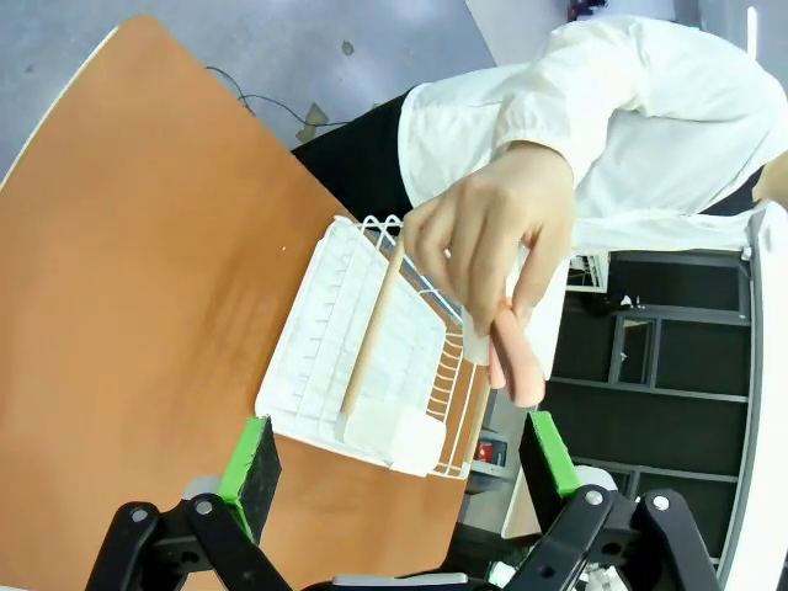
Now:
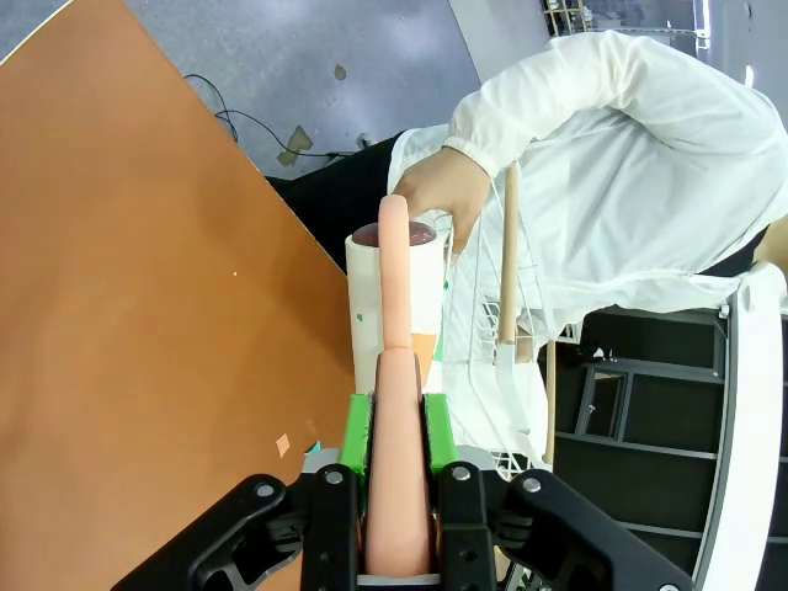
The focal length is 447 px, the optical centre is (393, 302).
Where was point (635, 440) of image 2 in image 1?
[667, 385]
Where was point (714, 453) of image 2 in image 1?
[745, 396]
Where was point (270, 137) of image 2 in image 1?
[289, 115]
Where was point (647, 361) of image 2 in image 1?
[673, 306]
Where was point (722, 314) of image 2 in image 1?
[744, 256]
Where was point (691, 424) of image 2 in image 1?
[720, 367]
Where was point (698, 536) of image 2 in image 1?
[734, 480]
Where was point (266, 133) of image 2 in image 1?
[285, 112]
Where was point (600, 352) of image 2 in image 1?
[627, 300]
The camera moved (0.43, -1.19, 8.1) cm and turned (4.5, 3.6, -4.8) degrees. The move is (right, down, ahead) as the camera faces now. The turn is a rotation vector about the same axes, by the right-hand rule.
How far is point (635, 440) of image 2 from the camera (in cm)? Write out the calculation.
Match in image 1: (667, 385)
Lens distortion: too large to triangulate
Depth ≈ 409.9 cm
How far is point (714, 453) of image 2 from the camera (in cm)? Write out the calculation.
Match in image 1: (745, 396)
Lens distortion: too large to triangulate
Depth ≈ 365.7 cm
